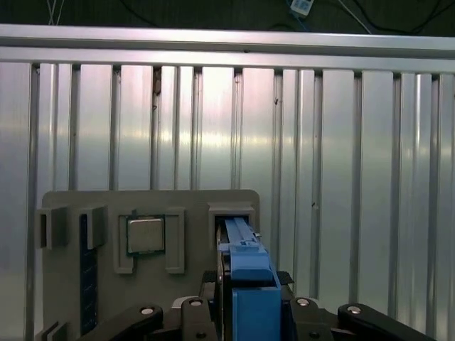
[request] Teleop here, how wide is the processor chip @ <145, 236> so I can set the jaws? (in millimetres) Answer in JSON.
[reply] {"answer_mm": 32}
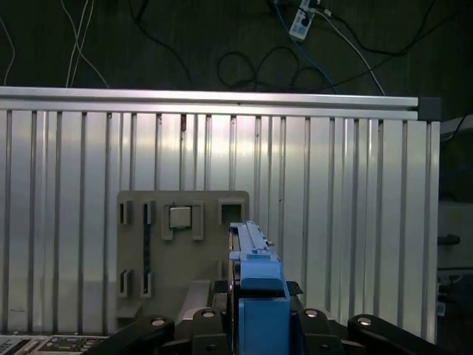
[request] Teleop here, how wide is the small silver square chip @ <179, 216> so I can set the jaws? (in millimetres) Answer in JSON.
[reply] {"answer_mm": 33}
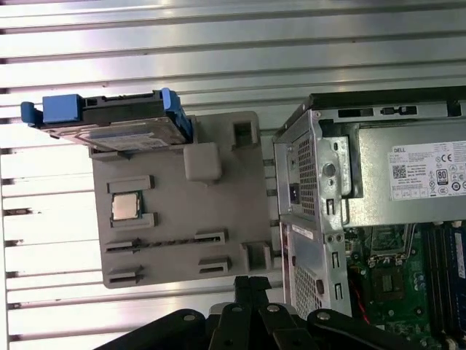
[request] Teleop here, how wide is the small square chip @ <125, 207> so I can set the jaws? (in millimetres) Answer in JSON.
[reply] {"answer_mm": 33}
